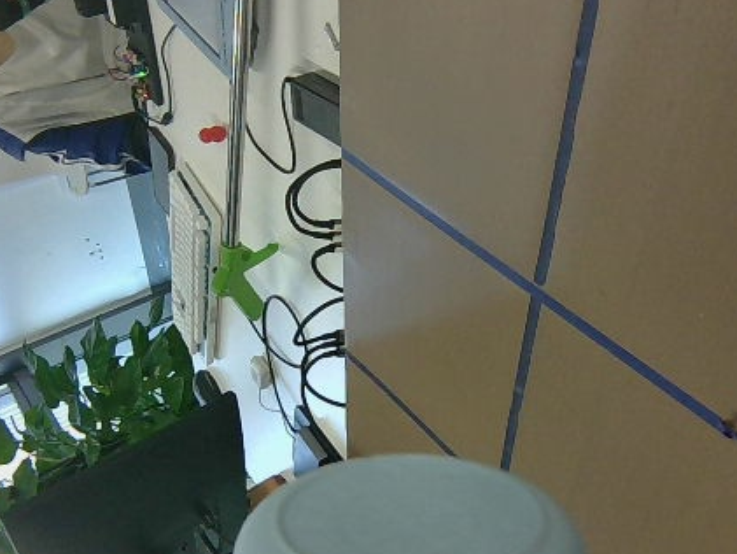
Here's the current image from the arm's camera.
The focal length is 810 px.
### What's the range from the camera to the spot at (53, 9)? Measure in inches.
about 56.3 in

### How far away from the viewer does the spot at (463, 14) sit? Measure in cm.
about 53.1 cm

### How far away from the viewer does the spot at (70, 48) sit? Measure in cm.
about 147.6 cm

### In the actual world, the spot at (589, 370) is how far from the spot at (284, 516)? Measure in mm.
about 456 mm

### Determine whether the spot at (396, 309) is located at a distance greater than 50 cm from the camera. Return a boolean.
true

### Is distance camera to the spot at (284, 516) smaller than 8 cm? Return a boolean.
false

